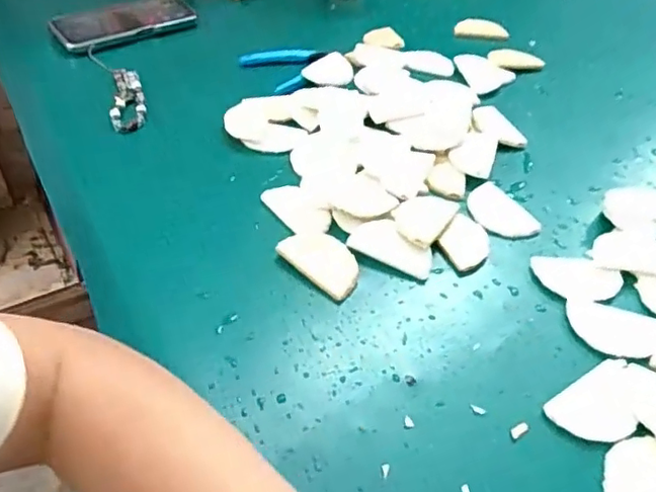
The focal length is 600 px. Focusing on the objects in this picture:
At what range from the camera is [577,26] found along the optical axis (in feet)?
2.763

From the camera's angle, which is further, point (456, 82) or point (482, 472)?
point (456, 82)

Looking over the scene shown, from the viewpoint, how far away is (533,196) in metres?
0.555

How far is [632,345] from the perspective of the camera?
431 millimetres

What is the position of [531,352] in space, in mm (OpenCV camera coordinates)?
(147, 77, 430)

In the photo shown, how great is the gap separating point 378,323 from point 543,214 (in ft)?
0.668

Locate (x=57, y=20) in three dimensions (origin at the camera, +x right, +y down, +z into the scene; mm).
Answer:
(-330, -274, 727)

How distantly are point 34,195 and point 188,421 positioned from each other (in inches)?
50.20

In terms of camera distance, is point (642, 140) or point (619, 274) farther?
point (642, 140)

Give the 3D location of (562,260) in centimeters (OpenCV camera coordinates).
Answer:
(19.2, 1.2, 49.0)

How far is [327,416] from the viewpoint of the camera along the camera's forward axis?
1.268 feet

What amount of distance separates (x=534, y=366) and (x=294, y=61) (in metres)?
0.467

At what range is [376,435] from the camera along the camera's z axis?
379 millimetres

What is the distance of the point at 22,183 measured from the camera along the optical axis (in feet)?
4.458

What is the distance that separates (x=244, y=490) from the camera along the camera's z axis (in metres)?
0.262

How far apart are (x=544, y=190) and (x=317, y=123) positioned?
23.4 cm

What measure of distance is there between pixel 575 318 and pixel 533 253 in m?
0.071

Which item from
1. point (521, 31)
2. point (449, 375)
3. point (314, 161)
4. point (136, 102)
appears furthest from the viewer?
point (521, 31)

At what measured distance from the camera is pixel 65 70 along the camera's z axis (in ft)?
2.316

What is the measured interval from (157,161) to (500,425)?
40.8 cm

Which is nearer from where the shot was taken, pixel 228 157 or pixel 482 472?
pixel 482 472

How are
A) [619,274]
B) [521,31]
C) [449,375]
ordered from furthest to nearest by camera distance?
[521,31], [619,274], [449,375]

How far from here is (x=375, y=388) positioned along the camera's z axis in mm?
405
